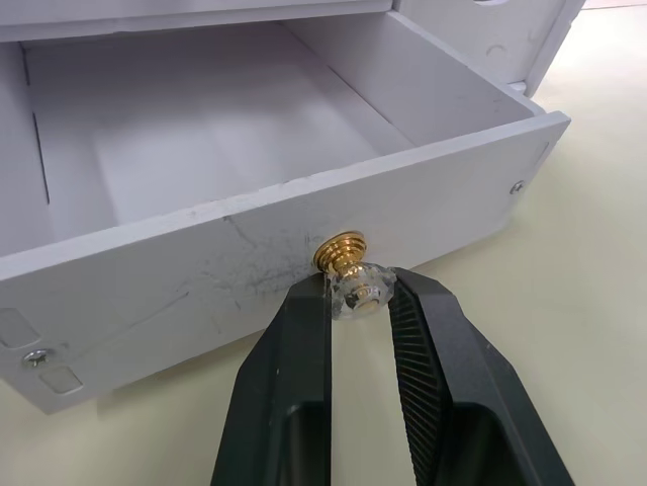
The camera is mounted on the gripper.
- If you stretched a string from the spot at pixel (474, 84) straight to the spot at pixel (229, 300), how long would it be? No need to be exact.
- 9 cm
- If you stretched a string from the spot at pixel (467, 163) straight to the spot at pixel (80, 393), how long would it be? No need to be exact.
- 10 cm
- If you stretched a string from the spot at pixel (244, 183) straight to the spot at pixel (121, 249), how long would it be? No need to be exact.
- 8 cm
